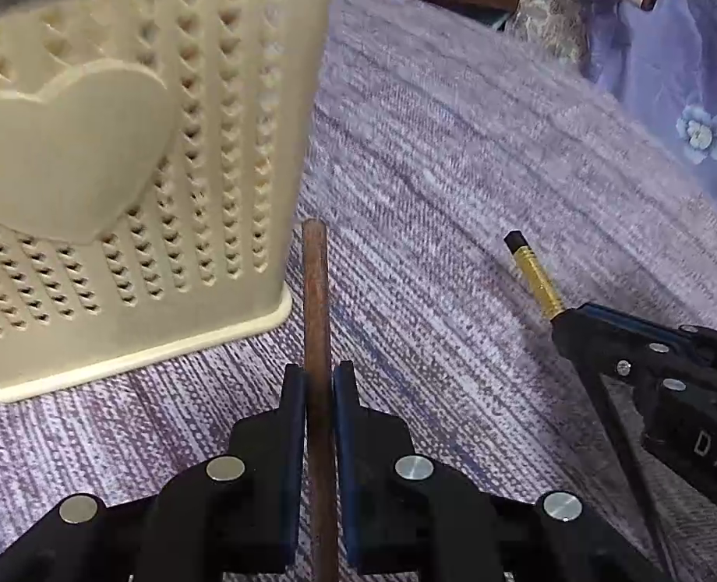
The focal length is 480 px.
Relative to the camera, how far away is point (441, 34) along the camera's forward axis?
0.404 metres

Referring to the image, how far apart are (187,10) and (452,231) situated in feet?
0.589

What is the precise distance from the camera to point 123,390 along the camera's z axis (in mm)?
156

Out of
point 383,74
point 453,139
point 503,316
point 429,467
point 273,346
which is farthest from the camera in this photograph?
point 383,74

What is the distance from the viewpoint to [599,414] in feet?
0.592

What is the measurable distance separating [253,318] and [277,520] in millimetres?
115

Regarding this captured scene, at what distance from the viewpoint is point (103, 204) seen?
10.3cm

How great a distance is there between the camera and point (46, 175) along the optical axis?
88 mm

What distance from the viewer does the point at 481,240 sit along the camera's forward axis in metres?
0.235

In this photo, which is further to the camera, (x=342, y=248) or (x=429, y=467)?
(x=342, y=248)

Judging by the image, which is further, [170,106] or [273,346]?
[273,346]

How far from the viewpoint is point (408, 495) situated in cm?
7.7

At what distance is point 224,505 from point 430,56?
384mm

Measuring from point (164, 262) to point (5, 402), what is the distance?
0.093 m

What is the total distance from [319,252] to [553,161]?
21.9 cm

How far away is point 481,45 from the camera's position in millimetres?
402

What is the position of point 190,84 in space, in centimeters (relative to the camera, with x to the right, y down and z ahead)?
(-3.6, -4.4, 9.2)

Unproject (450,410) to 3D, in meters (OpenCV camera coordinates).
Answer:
(0.035, 0.046, 0.175)

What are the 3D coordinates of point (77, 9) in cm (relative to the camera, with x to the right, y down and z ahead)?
(-5.0, -5.1, 6.5)

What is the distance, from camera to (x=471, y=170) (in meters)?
0.271

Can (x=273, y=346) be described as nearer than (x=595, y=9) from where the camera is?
Yes

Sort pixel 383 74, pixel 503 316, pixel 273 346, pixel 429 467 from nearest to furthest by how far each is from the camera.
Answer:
pixel 429 467 → pixel 273 346 → pixel 503 316 → pixel 383 74

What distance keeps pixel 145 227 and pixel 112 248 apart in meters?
0.011
